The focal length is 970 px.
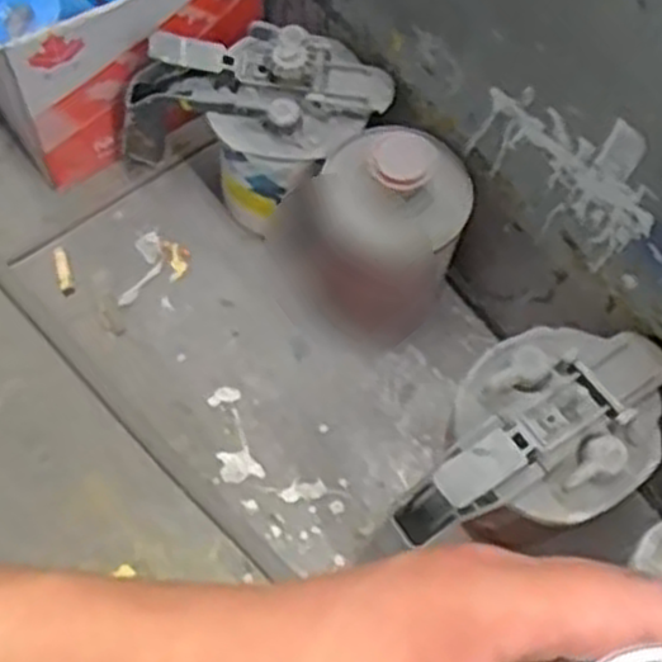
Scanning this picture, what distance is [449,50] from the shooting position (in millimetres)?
597

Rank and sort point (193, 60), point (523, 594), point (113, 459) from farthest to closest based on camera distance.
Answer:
point (113, 459)
point (193, 60)
point (523, 594)

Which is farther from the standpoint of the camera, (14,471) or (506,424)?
(14,471)

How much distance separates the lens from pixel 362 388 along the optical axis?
728mm

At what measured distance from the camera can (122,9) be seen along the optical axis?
63.5 centimetres

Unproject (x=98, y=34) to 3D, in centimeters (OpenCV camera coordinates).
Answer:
(-16.1, -20.5, 64.4)

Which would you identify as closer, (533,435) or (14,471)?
(533,435)

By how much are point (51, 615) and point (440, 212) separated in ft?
1.357

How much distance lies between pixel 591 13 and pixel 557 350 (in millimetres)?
203

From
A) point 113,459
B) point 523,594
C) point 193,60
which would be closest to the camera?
point 523,594

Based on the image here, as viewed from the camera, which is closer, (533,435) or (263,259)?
(533,435)

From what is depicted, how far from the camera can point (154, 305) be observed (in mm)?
741

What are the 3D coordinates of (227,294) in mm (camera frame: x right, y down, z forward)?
(-80, -28, 751)

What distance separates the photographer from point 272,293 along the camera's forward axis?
752mm

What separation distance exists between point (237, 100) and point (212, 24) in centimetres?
9.4

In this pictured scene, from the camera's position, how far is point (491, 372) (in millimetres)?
590

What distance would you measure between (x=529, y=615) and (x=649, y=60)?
0.307 m

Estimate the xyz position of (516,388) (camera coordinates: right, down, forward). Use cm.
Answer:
(10.5, 3.2, 58.0)

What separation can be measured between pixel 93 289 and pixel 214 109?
0.183 m

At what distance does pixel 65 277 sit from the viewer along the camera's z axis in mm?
739

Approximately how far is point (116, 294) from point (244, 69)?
0.695 ft

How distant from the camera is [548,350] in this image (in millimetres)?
591

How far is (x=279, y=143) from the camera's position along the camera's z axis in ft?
2.143
